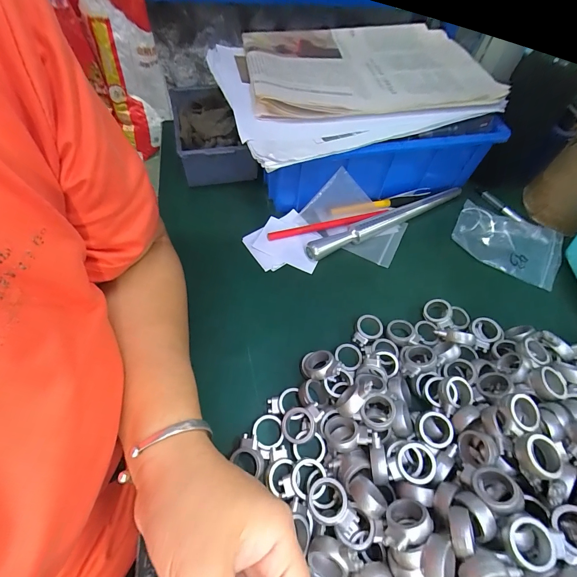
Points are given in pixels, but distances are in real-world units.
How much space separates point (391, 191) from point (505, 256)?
0.503 ft

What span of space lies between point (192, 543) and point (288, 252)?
0.266 m

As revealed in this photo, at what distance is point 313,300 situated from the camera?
1.075 ft

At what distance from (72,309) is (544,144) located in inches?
20.14

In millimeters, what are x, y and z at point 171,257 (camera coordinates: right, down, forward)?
(-104, -27, 279)

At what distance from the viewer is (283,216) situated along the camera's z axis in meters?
0.380

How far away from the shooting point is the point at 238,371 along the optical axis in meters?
0.277

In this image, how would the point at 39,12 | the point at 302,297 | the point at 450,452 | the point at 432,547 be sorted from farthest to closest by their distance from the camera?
the point at 302,297
the point at 450,452
the point at 432,547
the point at 39,12

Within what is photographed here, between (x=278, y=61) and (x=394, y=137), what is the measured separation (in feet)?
0.688

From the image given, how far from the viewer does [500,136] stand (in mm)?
365

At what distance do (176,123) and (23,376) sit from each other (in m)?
0.372

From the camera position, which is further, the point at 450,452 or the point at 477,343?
the point at 477,343

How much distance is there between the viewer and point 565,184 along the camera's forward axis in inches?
14.55

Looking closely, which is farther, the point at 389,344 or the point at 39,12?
the point at 389,344

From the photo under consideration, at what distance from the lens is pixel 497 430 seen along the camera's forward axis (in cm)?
22.5

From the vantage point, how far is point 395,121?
0.340 m

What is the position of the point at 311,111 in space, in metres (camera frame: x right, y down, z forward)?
(0.025, -0.194, 0.345)

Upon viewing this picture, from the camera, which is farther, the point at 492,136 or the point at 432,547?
the point at 492,136

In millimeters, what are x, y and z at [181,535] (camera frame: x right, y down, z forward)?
(-48, 111, 141)

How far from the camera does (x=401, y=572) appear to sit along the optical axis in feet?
0.610

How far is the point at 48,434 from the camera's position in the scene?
151mm

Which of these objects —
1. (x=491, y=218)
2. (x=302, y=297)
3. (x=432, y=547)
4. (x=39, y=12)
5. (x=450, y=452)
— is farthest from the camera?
(x=491, y=218)

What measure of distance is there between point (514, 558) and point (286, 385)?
176 millimetres
